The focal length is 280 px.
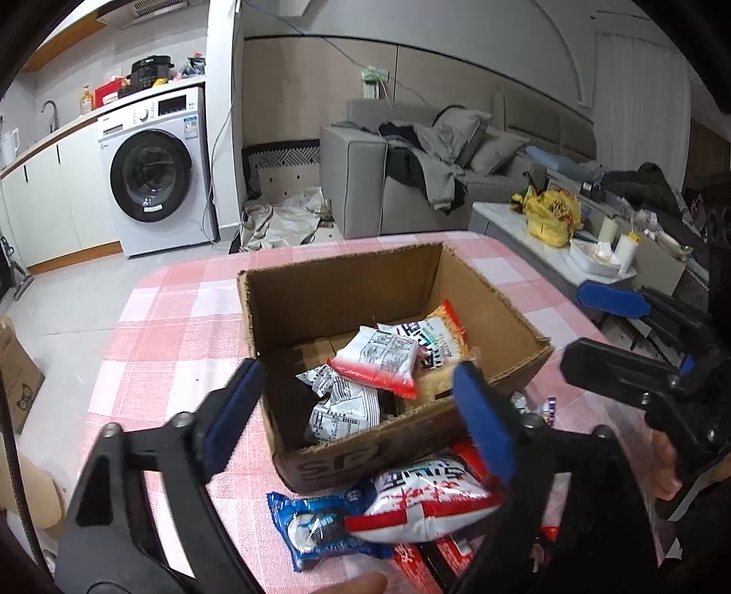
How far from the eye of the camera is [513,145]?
201.0 centimetres

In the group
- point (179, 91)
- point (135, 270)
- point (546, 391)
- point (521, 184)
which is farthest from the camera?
point (521, 184)

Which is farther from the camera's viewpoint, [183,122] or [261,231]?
[261,231]

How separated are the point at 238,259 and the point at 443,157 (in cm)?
186.5

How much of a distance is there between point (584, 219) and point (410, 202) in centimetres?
115.6

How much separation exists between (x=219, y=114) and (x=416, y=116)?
1.597 metres

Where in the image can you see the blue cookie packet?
(315, 525)

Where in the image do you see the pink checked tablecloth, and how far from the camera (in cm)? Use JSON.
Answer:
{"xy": [173, 329], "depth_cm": 35.3}

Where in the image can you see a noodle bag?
(441, 336)

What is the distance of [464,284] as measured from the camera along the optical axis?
30.5 cm

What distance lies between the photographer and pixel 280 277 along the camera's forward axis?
0.975 feet

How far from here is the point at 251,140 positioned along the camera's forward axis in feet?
6.385

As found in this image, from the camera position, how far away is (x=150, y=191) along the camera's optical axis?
1.477 meters

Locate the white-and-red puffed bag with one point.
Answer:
(425, 502)

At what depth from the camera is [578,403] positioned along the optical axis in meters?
0.284

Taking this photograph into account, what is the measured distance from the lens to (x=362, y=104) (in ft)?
6.292

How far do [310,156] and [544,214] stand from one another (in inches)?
71.49

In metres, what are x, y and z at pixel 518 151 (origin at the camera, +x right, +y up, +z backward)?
(1.536, 1.301, -2.151)

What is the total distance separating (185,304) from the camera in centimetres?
39.9

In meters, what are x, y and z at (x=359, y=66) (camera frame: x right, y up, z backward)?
(0.013, 1.773, -1.760)

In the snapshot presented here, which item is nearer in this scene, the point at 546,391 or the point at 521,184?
the point at 546,391

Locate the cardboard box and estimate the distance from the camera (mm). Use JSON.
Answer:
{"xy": [494, 292], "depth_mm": 263}
